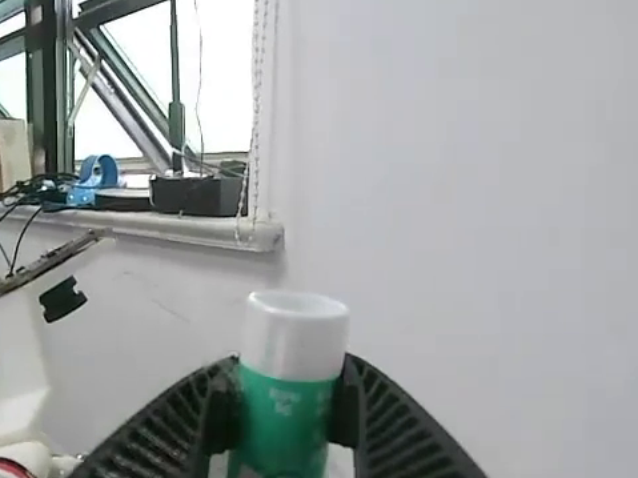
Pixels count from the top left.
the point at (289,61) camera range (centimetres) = 69.4
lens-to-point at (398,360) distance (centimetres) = 60.2
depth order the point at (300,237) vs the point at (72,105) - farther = point at (72,105)
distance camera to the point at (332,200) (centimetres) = 66.1
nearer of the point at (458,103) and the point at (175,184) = point at (458,103)
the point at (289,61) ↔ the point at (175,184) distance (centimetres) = 31.4
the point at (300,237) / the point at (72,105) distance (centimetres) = 99.4
